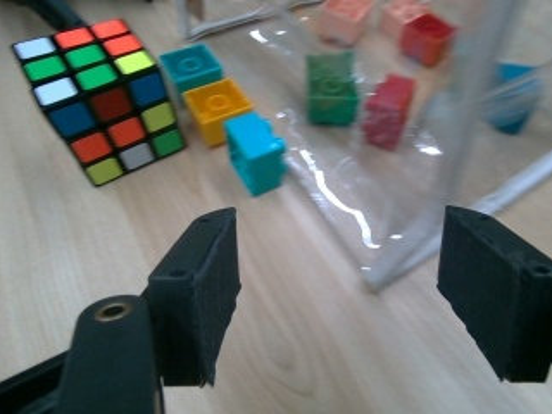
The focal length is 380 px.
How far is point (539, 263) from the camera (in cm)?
6.9
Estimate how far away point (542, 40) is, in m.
0.326
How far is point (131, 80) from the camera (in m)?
0.177
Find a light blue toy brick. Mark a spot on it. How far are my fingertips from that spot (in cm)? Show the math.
Where the fingertips would meet: at (338, 229), depth ≈ 11.2 cm
Light blue toy brick: at (256, 149), depth ≈ 19.0 cm
Ahead = object depth − fingertip depth = 19.0 − 11.2 = 7.8 cm
Right of the fingertips ≈ -3.5 cm
Down from the fingertips ≈ -3.6 cm
Distance = √(ahead² + right² + down²) = √(7.8² + (-3.5)² + (-3.6)²) = 9.3 cm
